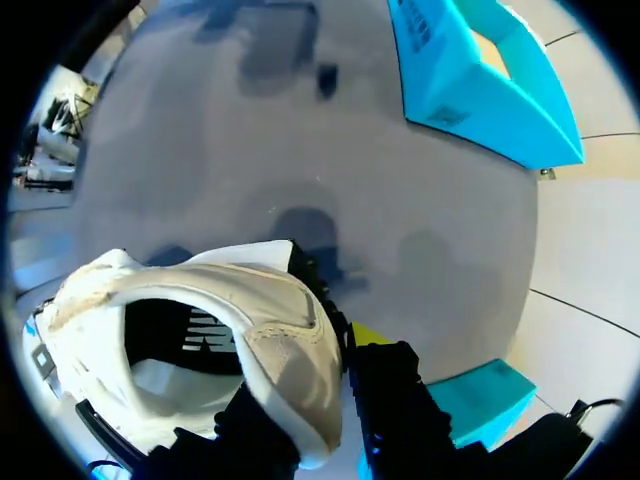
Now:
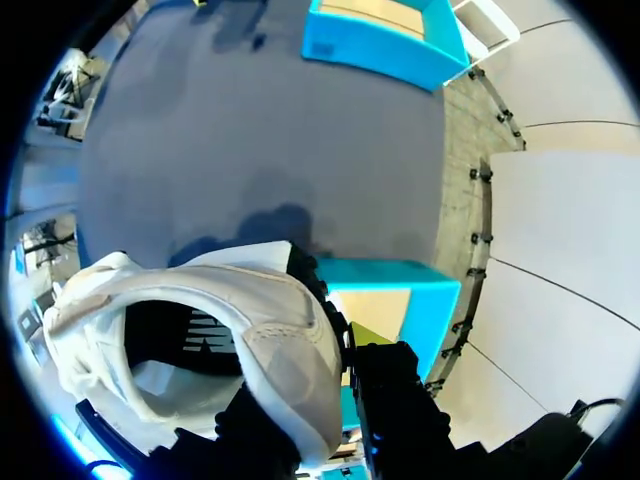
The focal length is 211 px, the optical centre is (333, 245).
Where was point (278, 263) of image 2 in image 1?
moved
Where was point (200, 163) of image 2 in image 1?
hidden
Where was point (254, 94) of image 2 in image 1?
[346, 195]
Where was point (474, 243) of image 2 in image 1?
hidden
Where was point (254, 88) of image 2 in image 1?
[344, 182]
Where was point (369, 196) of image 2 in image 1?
[478, 321]
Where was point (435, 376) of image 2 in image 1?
hidden
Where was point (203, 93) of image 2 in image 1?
[246, 183]
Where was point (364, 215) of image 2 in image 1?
[470, 340]
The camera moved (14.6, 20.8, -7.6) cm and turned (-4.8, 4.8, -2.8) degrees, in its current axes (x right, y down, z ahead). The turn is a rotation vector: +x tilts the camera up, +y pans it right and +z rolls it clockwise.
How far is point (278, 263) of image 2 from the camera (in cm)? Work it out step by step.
Match in image 1: it moved, so can't triangulate
Depth by eye ≈ 11.3 cm
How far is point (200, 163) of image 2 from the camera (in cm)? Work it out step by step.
Match in image 1: hidden, so can't triangulate
Depth by eye ≈ 30.7 cm
